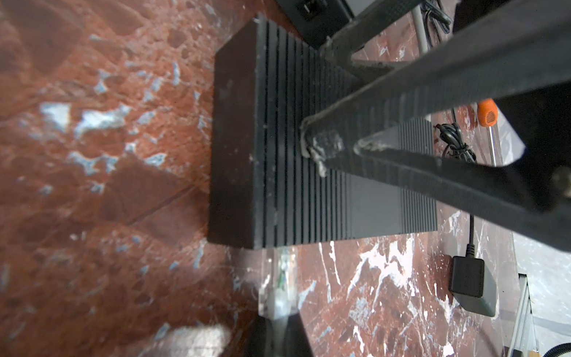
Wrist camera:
Operator: what depth is pixel (193, 268) at
(in centimeters) Tell me briefly.
Robot: 8.2cm or so.
Operator: whats closer to the camera the switch at (308, 160) or the port at (310, 4)
Answer in a sentence.
Robot: That's the switch.
Operator: I'd like the distance from the camera to pixel (297, 168). (in centimeters) Tell me briefly.
Robot: About 8.0cm from the camera.
Operator: The port at (310, 4) and the switch at (308, 160): distance (centimeters)? Tell me briefly.
Robot: Best guess: 7.5cm.
Operator: How much farther away does pixel (469, 122) sit than pixel (425, 242) (centimeters)? Tell me briefly.
Robot: 12.7cm farther.
Operator: How far is pixel (411, 188) from me, looking through this camera (centimeters)? Tell me briefly.
Robot: Estimated at 8.1cm.
Operator: What is the direct line distance between pixel (425, 242) and pixel (460, 236) (centimeters)? Tell me briefly.
Robot: 9.4cm
Operator: What is the direct line distance between pixel (152, 57) and pixel (297, 168) (centimeters)? Tell me briefly.
Robot: roughly 5.8cm
